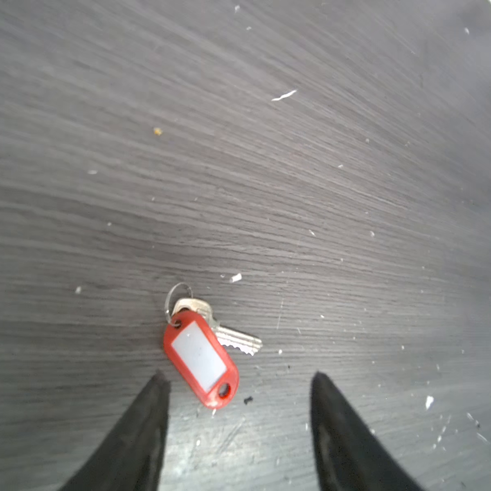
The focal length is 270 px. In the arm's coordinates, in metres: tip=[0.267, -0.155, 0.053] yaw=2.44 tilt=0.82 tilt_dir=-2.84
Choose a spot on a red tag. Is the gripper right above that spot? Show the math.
Red tag: pixel (200, 361)
Spot straight below the gripper: (197, 370)
Gap right in the picture ≈ 0.001 m
Gap up in the picture ≈ 0.003 m
Picture right, in the arm's axes = (cos(yaw), sin(yaw)) = (cos(2.44), sin(2.44)) = (-0.764, 0.645)
Picture up, in the arm's axes = (-sin(yaw), cos(yaw)) = (-0.645, -0.764)
Move = gap right · picture right + gap up · picture up = 0.001 · (-0.764, 0.645) + 0.003 · (-0.645, -0.764) = (-0.003, -0.002) m
New position = tip + move = (0.267, -0.155) + (-0.003, -0.002) = (0.264, -0.157) m
Length of the move = √((-0.003)² + (-0.002)²) = 0.004 m
Lined up (within 0.02 m)? 0.004 < 0.02, so yes
